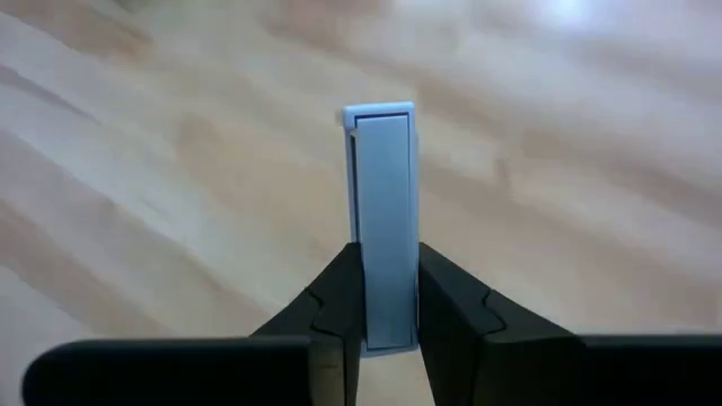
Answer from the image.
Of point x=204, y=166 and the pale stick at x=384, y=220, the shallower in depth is the pale stick at x=384, y=220.
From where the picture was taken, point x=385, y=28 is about 0.28m away.
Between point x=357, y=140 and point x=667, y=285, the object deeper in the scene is point x=667, y=285.
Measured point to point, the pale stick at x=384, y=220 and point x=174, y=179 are 0.23m apart.
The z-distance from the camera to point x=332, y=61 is 0.27m.
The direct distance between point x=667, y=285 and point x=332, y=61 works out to 0.25m.
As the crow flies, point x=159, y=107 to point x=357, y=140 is 0.27m.
